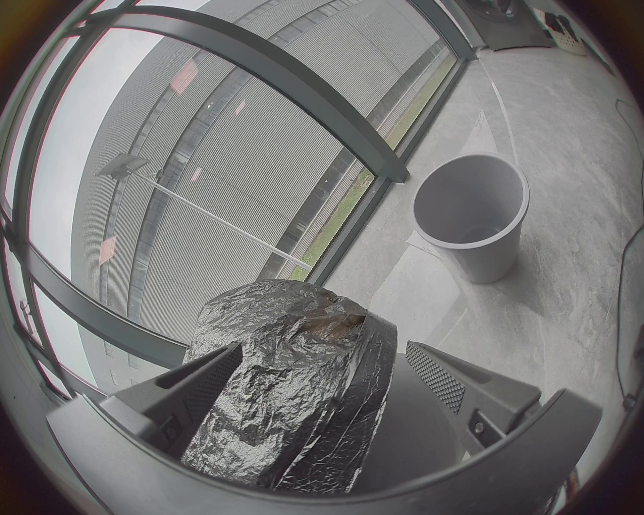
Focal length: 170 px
From the camera's viewpoint, the closer of the spot at pixel column 473, row 248 and the spot at pixel column 330, row 193 is the spot at pixel column 473, row 248.
Measured point to point, the spot at pixel column 373, row 271 and the spot at pixel column 294, row 250 are 382mm apart.
When the spot at pixel column 342, row 218 and the spot at pixel column 373, row 271 are compared by distance to the camera, the closer is the spot at pixel column 373, row 271.
In camera coordinates, the spot at pixel column 430, row 302 has a depth of 447mm.
The distance from the camera to the spot at pixel column 294, row 250 is 840mm.
By my estimate, the spot at pixel column 437, row 125 is 698mm from the camera.
